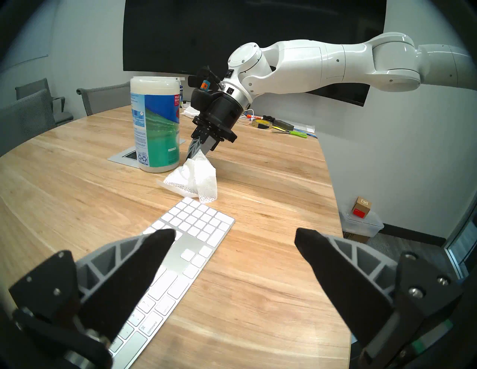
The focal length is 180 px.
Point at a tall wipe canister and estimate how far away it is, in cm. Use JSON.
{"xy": [154, 95], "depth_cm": 34.4}
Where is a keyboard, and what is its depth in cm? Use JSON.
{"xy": [201, 227], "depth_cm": 30.5}
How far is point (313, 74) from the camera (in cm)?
31.0
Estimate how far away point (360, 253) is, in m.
0.07
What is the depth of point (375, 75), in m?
0.27
